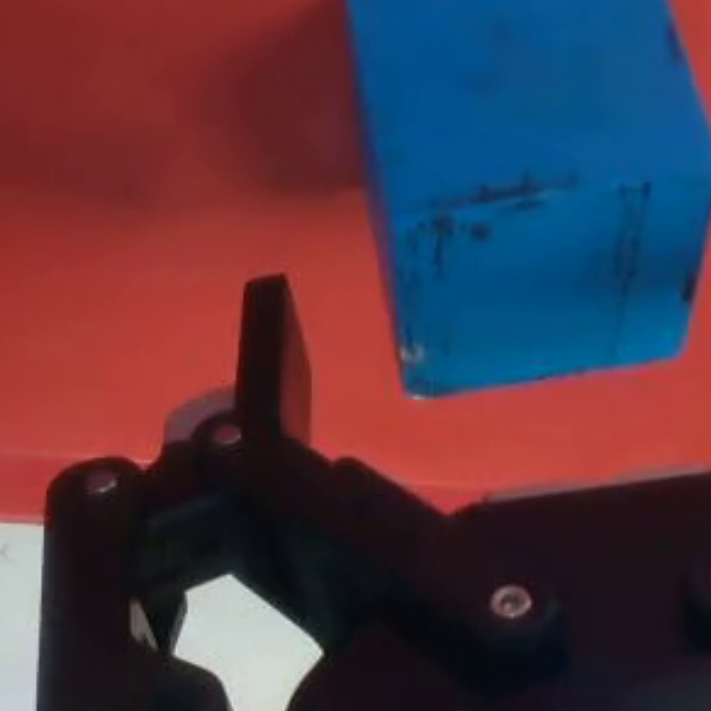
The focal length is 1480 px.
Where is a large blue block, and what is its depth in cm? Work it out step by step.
Location: (541, 157)
Edges: (370, 195), (708, 135)
Span in the image = sqrt((708 - 370)^2 + (195 - 135)^2) = 343 px
Actual span ≈ 4.8 cm
Depth = focal length * actual span / span in the image = 1480 * 4.8 / 343 = 20.7 cm
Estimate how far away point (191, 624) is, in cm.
43.2
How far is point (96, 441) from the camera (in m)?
0.343
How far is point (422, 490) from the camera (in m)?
0.379
